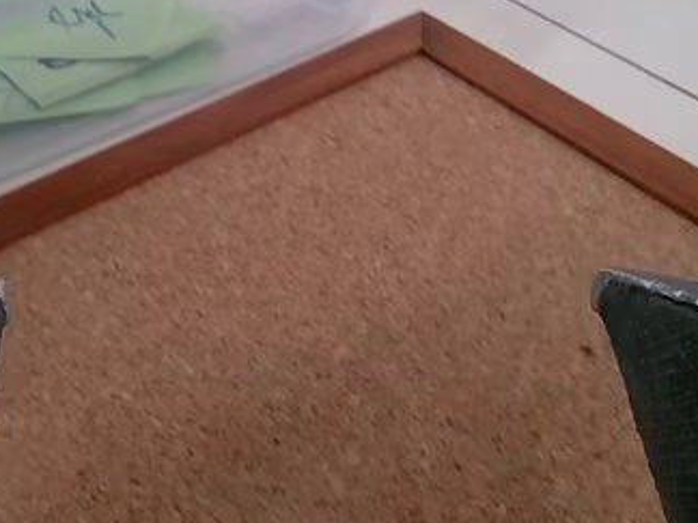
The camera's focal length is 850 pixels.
Please identify which of the surface at (427, 317) and the surface at (645, 313) is nearest the camera.
[a] the surface at (645, 313)
[b] the surface at (427, 317)
a
Of the surface at (261, 13) and the surface at (640, 246), which is a longer way from the camera?
[a] the surface at (261, 13)
[b] the surface at (640, 246)
a
For this image, determine the depth of the surface at (50, 377).
[a] 7.3 inches
[b] 2.1 inches
[c] 3.9 inches
[d] 1.1 inches
a
The surface at (660, 233) is how far from the camera?
[a] 9.2 inches
[b] 17.6 inches
a
How far into the scene is the surface at (151, 470), counting from the camera?
[a] 14.9 inches
[b] 1.4 inches
[c] 3.1 inches
[d] 6.8 inches
d
Length of the straight line joining the surface at (427, 317) and the surface at (261, 13)?
[a] 3.3 inches
[b] 6.0 inches
b
